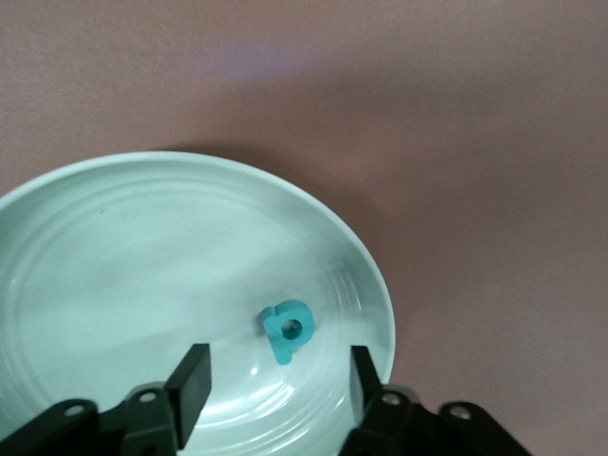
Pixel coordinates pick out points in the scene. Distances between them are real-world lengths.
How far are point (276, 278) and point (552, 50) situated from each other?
165 millimetres

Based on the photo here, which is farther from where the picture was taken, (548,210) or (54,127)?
(548,210)

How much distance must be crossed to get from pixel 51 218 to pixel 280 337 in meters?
0.114

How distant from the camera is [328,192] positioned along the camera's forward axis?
0.174 metres

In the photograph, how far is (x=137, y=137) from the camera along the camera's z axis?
153 mm

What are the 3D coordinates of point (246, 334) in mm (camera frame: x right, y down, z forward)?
(-31, 54, 189)

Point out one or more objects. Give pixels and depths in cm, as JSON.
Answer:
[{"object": "green plate", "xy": [113, 247], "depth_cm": 16.3}]

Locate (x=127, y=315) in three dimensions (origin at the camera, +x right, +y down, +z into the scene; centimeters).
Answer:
(-8.6, 4.2, 17.6)

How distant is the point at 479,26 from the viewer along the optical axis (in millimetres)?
158

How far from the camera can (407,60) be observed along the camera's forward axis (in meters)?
0.158

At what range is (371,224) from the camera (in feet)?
0.599

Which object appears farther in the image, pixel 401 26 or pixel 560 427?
pixel 560 427

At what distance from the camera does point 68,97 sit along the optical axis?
0.475 ft

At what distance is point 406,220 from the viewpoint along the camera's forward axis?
185 mm

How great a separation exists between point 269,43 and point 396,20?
2.13 inches

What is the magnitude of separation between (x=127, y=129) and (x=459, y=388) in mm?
235

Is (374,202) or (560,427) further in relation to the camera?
(560,427)

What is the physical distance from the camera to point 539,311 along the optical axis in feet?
0.714
